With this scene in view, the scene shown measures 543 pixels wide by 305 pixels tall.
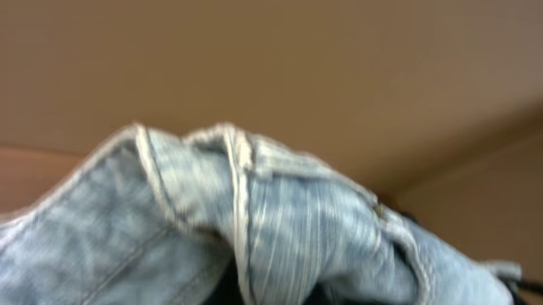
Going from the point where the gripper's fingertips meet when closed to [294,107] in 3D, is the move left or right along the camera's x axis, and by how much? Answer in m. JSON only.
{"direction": "right", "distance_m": 0.040}

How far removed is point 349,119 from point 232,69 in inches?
10.36

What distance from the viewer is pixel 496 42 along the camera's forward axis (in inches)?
17.33

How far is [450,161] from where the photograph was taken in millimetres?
824

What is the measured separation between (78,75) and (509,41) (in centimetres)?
64.3

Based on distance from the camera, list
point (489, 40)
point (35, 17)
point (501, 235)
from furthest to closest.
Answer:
point (501, 235) → point (489, 40) → point (35, 17)

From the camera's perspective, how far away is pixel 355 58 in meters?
0.410

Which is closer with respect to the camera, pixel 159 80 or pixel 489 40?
pixel 159 80

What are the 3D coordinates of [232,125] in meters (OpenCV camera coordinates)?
(-0.069, -0.048, 0.476)

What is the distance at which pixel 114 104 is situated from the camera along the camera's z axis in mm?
382

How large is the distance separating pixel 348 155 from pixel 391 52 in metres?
0.287

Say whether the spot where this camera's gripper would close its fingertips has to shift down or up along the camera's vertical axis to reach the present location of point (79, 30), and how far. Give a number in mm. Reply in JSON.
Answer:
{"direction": "up", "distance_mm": 166}

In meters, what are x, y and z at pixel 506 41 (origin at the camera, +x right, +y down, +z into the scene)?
(0.380, -0.183, 0.443)

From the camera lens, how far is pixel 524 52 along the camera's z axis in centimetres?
47.7

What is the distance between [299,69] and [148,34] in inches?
8.03

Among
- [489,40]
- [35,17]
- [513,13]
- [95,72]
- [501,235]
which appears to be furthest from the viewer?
[501,235]

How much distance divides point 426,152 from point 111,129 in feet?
2.402

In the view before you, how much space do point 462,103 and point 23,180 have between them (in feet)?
2.626

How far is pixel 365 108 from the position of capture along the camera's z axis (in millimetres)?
521

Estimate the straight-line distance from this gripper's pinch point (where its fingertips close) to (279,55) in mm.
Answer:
329

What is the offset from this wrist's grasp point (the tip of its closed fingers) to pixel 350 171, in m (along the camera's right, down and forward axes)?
(0.209, 0.014, 0.633)

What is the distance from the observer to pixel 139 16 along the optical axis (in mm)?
293

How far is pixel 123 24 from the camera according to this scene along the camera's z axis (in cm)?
29.5

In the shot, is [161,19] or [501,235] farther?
[501,235]

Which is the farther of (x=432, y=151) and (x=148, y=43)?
(x=432, y=151)

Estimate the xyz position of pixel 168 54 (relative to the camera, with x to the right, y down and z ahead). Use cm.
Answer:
(-12.8, -12.2, 33.9)

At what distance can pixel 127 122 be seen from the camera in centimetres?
41.6
